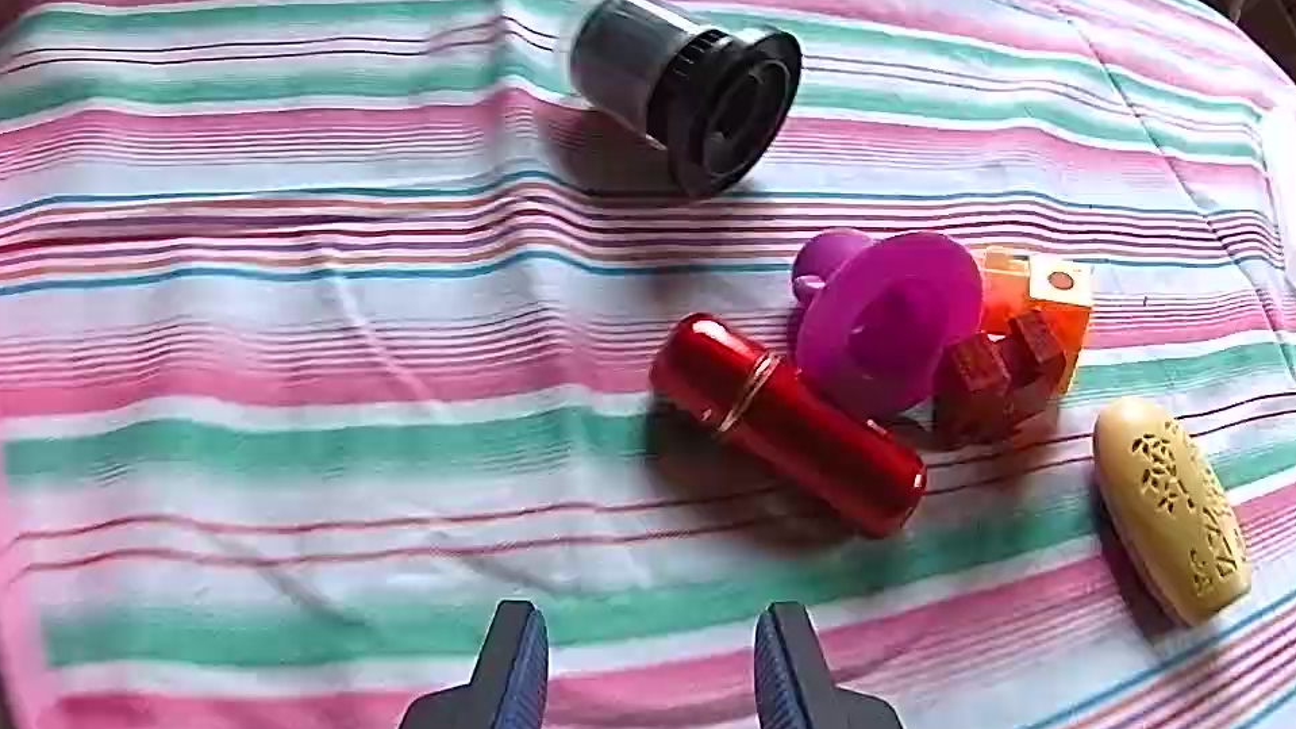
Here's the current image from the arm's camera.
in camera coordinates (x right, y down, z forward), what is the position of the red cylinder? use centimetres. [3.1, 0.5, 19.2]
